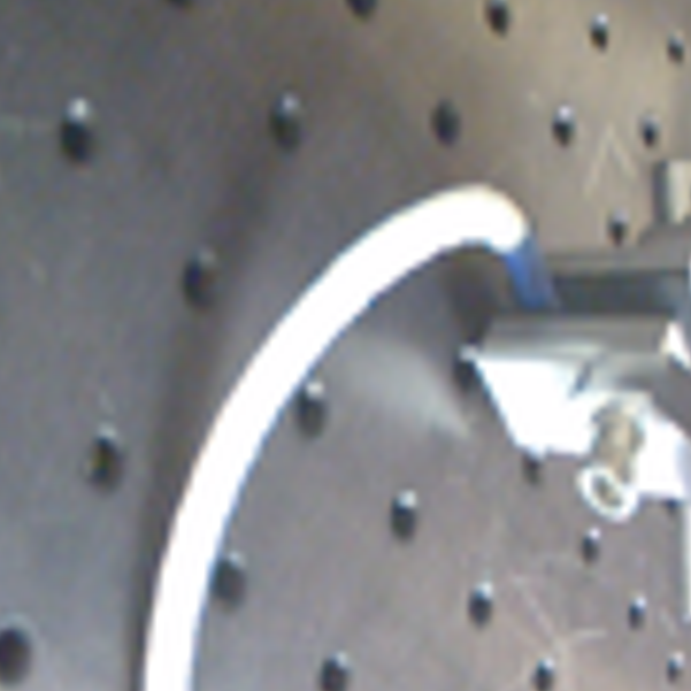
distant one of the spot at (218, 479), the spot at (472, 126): the spot at (472, 126)
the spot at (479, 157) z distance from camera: 6 in
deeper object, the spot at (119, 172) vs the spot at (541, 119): the spot at (541, 119)
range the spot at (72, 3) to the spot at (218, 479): 2 in
